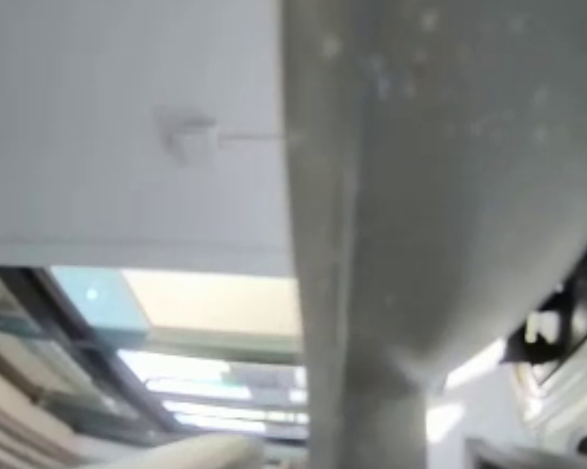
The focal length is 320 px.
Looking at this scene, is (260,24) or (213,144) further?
(213,144)

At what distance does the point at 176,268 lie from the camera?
923 mm

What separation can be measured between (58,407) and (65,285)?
374.0 centimetres

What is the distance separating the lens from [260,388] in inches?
85.81

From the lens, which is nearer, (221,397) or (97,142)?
(97,142)

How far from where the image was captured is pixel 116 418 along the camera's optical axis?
11.474 feet

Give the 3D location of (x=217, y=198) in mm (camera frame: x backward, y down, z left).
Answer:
(-779, -88, 180)

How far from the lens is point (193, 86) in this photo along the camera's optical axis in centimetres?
62.8

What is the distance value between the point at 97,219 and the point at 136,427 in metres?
3.72

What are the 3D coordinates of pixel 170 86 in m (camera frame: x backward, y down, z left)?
(-0.634, -0.298, 0.250)

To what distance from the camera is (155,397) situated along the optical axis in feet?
8.55

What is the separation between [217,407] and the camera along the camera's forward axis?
2.55 meters

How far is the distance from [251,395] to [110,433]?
3485mm

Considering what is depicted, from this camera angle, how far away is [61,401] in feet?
12.23

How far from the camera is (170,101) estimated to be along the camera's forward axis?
2.142ft

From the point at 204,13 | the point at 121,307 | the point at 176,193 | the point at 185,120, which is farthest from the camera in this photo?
the point at 121,307

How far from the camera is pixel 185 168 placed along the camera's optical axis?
0.74 m

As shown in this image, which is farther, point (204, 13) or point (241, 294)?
point (241, 294)

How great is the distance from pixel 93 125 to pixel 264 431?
296.6 centimetres

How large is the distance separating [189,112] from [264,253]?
15.06 inches

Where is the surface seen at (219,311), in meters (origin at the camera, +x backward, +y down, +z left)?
(-1.653, 0.392, 0.391)

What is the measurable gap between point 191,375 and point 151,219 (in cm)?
177.9

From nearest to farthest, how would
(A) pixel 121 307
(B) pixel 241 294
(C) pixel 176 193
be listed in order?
(C) pixel 176 193, (B) pixel 241 294, (A) pixel 121 307
